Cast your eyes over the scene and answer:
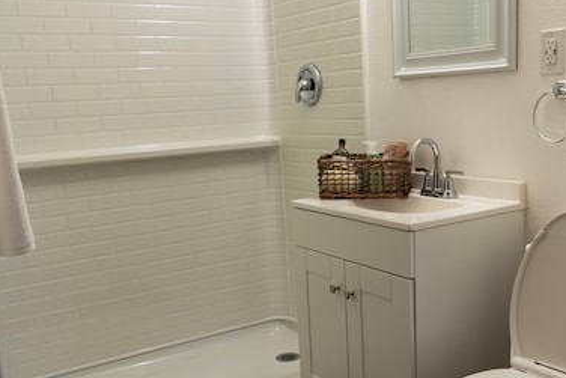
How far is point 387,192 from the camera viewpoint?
2.28 meters

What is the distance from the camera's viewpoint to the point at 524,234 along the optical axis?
206cm

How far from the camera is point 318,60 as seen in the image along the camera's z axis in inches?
114

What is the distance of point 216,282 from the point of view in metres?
3.27

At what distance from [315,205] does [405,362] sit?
0.63 metres

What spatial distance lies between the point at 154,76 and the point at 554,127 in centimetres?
181

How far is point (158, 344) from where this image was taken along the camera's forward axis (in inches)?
123

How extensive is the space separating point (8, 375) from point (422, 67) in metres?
2.12

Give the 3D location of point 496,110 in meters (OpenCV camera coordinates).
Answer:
(0.70, -0.26, 2.09)

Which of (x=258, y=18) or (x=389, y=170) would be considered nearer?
(x=389, y=170)

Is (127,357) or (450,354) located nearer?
(450,354)

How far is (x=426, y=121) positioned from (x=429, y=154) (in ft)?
0.40

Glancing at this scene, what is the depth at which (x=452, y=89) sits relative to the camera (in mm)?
2250

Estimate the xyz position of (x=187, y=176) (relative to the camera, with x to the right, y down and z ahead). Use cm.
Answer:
(-45, -5, 314)

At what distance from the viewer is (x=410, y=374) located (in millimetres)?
1932

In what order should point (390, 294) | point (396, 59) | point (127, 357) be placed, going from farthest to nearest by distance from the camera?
point (127, 357)
point (396, 59)
point (390, 294)

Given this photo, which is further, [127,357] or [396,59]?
[127,357]

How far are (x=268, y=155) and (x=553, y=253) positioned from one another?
182 cm

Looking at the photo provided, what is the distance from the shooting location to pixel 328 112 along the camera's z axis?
2867mm

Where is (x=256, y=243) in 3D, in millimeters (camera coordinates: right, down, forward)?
(-133, 281, 3360)

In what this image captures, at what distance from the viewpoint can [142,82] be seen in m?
3.00

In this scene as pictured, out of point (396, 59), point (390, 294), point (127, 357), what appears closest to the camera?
point (390, 294)

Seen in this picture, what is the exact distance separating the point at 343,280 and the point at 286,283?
4.20 ft
